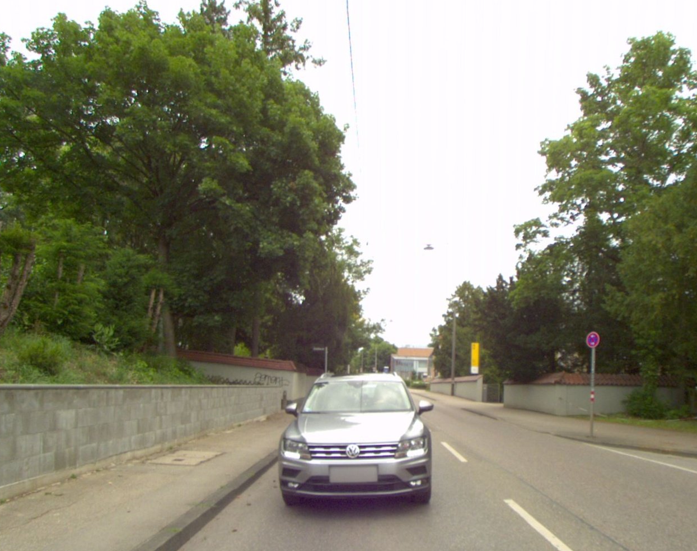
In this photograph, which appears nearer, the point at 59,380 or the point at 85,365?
the point at 59,380

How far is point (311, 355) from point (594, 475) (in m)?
18.5

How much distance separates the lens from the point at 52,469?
6.03 meters

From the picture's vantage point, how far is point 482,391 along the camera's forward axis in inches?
1558

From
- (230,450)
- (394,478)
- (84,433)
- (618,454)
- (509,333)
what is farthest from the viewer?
(509,333)

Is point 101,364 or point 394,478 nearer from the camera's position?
point 394,478

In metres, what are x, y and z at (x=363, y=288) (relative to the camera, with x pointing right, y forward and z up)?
(1.19, 39.48, -1.19)

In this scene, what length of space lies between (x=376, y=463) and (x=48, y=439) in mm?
3986

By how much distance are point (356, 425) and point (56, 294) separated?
8.21m

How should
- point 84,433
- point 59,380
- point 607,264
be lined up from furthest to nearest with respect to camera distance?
point 607,264
point 59,380
point 84,433

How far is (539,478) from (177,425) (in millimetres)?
6978

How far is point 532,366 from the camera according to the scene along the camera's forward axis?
2529 centimetres

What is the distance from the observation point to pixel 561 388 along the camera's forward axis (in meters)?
22.3

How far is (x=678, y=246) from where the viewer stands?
1311cm

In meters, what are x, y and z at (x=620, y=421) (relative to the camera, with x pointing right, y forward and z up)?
(11.22, 19.74, -5.94)

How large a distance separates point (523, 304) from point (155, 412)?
760 inches

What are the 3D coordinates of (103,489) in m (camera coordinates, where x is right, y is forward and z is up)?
(-3.23, 6.43, -2.81)

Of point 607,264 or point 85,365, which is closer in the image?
point 85,365

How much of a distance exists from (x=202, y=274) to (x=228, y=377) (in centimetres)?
615

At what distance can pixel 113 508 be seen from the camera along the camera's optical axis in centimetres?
563

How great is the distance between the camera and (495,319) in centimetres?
2607

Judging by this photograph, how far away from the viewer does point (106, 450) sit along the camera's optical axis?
730cm

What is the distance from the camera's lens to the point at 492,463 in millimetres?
9075
